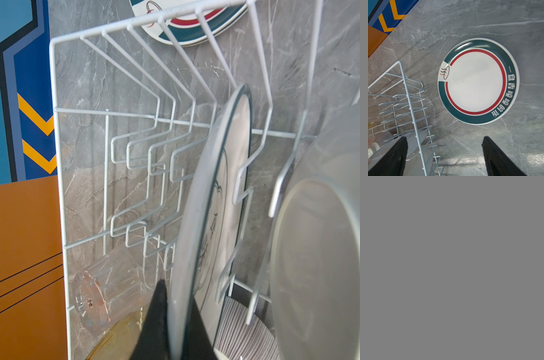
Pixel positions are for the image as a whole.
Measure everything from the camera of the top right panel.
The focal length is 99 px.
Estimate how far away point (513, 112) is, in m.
0.203
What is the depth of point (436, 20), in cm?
31.0
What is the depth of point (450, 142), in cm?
27.5
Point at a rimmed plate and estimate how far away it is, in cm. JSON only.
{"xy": [478, 80], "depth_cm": 23.4}
